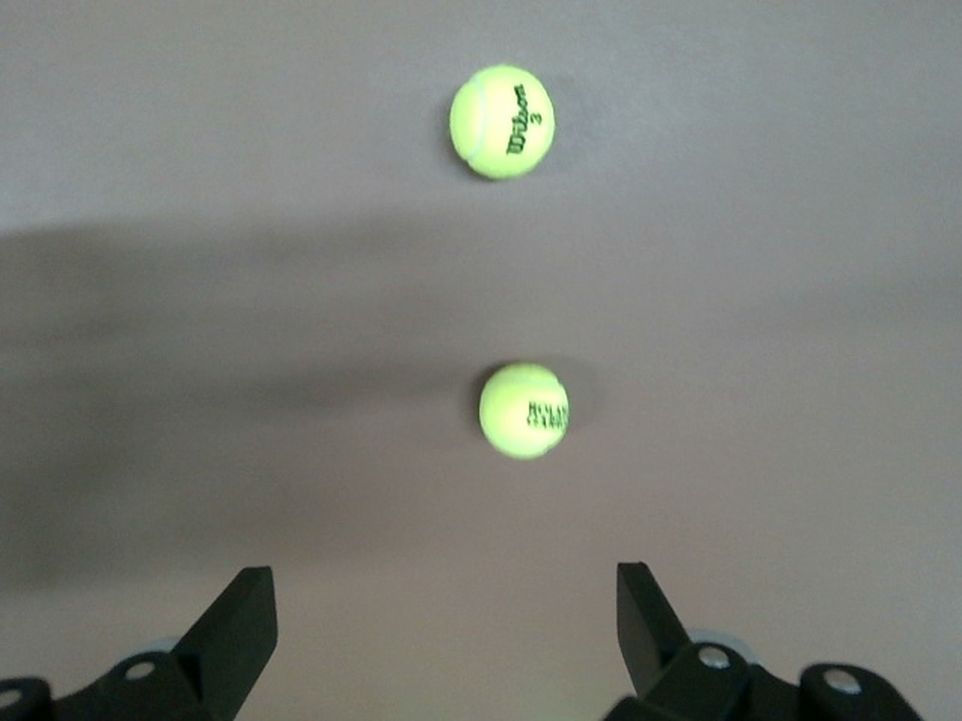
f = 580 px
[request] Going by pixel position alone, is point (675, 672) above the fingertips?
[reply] No.
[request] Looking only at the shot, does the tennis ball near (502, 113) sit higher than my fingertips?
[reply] Yes.
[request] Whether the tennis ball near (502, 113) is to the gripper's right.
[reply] Yes.
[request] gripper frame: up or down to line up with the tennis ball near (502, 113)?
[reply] Shift up.
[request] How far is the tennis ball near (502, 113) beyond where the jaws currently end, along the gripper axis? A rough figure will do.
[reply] 21 centimeters from the fingertips.
